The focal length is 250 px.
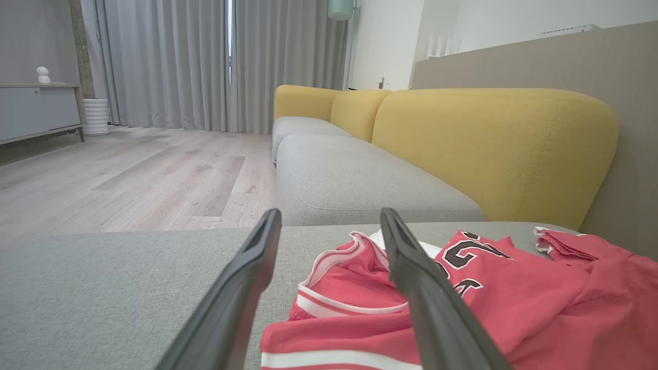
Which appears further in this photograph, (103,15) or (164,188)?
(103,15)

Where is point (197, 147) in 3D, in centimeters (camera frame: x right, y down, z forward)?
(-125.9, -47.1, 238.4)

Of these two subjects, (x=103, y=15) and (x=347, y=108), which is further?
(x=103, y=15)

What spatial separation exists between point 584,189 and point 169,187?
1796mm

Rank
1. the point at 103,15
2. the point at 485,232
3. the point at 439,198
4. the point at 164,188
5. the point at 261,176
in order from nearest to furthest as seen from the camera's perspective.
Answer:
1. the point at 485,232
2. the point at 439,198
3. the point at 164,188
4. the point at 261,176
5. the point at 103,15

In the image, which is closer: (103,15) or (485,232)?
(485,232)

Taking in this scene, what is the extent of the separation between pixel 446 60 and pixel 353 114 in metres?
0.75

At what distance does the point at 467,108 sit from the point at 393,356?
928 mm

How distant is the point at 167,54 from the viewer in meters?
2.94

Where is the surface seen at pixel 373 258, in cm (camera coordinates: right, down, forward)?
(4.8, 6.7, 27.3)

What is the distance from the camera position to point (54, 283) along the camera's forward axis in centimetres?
25.6

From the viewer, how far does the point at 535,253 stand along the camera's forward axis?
1.303 ft

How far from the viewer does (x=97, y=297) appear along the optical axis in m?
0.24

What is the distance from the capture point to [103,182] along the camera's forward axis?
1411 millimetres

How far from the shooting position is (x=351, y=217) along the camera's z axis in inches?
24.08

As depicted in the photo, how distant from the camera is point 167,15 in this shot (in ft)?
9.21

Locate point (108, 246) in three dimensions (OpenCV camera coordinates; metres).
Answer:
(-0.305, 0.068, 0.337)

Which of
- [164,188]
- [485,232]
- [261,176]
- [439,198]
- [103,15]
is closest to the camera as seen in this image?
[485,232]

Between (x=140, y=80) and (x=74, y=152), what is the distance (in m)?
1.57

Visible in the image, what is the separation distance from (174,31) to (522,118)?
12.038 feet

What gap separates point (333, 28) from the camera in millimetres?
3232

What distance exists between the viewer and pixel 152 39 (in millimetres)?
2855

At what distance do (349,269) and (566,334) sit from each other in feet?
0.66
